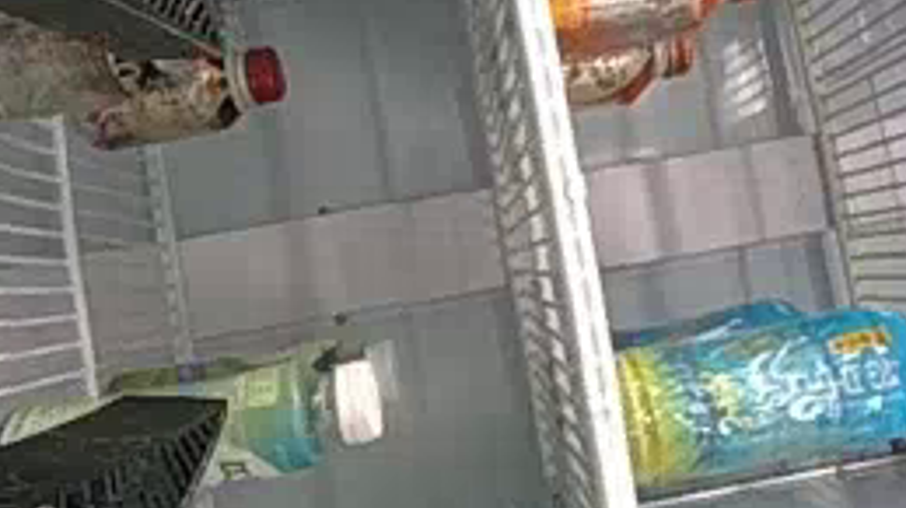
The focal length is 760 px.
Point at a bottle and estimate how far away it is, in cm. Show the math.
Location: (795, 394)
Endpoints: (804, 316), (827, 458)
Apparent span = sqrt((827 - 804)^2 + (458 - 316)^2) = 144 px
Physical span: about 6.7 cm
Depth = focal length * physical span / apparent span = 760 * 6.7 / 144 = 35.4 cm
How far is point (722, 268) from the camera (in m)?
0.661
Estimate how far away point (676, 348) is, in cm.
37.1
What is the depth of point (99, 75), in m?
0.360
